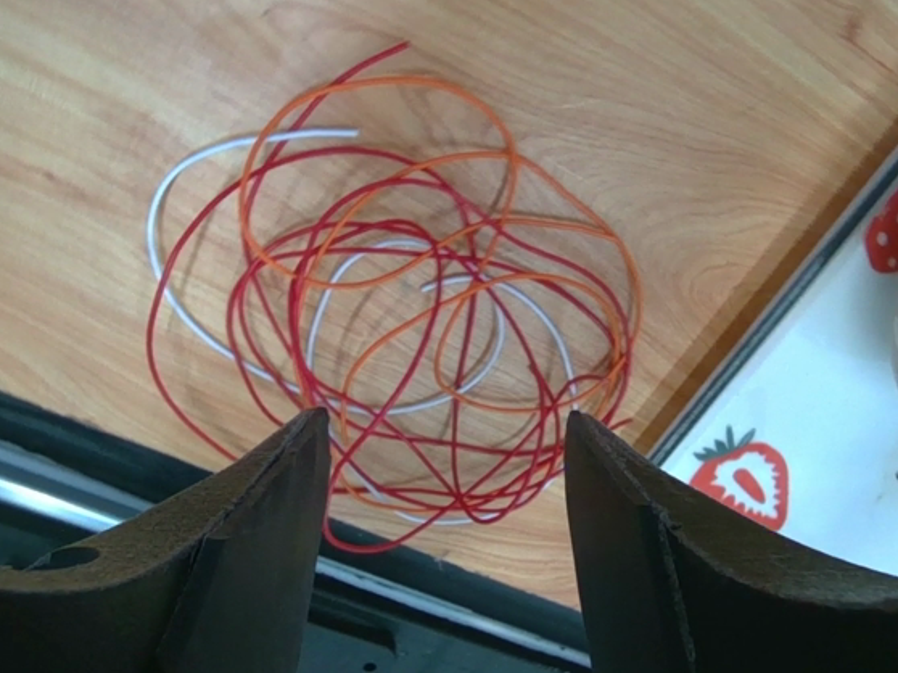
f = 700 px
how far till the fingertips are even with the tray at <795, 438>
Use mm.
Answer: 77
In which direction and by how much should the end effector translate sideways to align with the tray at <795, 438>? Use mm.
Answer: right 148
